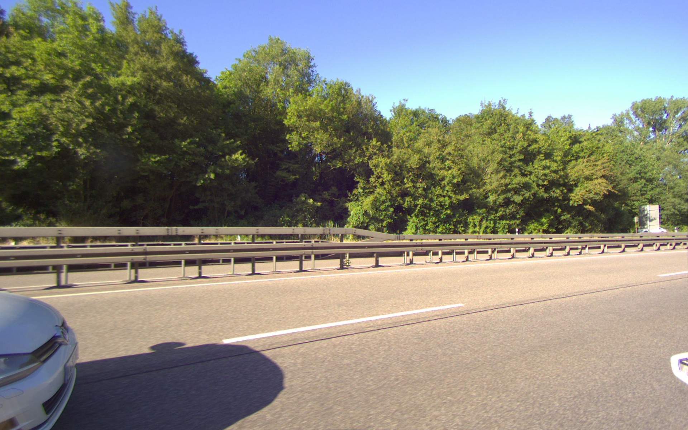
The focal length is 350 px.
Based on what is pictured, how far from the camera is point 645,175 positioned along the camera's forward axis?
67.3 meters

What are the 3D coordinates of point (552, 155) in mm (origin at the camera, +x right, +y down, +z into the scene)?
(23130, -6733, 39631)

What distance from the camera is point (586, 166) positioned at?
41.3 m

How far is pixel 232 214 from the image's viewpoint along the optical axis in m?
26.8

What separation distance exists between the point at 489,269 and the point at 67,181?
22.8 meters

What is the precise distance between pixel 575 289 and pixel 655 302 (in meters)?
1.29

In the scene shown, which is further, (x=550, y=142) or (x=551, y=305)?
(x=550, y=142)

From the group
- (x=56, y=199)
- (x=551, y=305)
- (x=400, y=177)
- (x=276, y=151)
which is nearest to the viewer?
(x=551, y=305)

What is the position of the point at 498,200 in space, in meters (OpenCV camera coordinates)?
(17.65, -1.88, 40.98)

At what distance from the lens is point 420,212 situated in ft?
112

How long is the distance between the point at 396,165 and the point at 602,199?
97.8ft

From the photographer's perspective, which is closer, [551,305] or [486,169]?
[551,305]

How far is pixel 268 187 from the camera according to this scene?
3147 cm

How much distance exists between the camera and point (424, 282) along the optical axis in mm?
8027

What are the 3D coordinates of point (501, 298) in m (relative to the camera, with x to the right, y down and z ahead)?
(2.89, 1.45, 6.58)

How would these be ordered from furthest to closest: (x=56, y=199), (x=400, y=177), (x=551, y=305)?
1. (x=400, y=177)
2. (x=56, y=199)
3. (x=551, y=305)

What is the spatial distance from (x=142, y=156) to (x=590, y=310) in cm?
2278

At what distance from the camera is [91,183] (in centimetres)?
2272

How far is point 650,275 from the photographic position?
9.68 metres

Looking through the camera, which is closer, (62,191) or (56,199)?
(62,191)

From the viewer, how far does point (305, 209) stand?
93.0 feet

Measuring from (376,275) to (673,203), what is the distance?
84068 mm

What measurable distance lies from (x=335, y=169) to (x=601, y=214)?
1402 inches
